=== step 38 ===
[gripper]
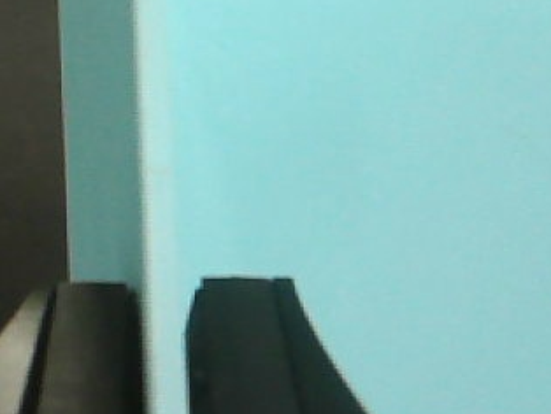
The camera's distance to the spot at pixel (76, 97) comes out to 204 millimetres.
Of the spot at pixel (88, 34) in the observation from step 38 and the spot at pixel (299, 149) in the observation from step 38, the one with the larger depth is the spot at pixel (299, 149) in the observation from step 38.
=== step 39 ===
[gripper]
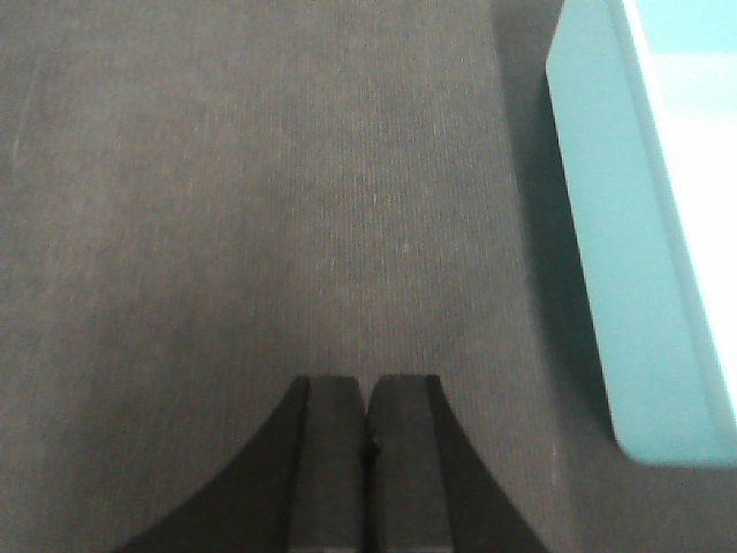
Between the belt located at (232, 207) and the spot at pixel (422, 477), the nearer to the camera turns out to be the spot at pixel (422, 477).
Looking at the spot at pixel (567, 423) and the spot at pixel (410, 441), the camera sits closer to the spot at pixel (410, 441).
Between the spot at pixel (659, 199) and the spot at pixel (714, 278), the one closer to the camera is the spot at pixel (659, 199).
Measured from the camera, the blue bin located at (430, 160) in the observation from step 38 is 246 millimetres away.
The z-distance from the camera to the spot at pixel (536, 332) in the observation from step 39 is 270 millimetres.
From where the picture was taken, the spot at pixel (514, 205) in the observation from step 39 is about 299 millimetres away.
